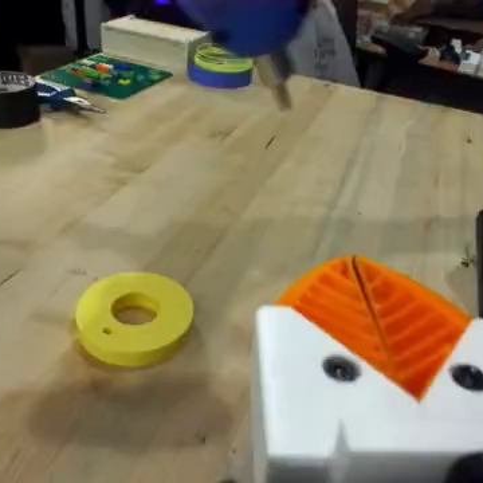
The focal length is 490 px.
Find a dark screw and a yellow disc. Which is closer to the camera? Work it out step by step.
Dark screw: at (468, 376), depth ~ 11.5 cm
Yellow disc: at (125, 344), depth ~ 34.5 cm
Depths: 11.5 < 34.5
Closer: dark screw
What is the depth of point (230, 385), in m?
0.345
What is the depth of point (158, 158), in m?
0.615
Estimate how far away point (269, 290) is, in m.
0.433
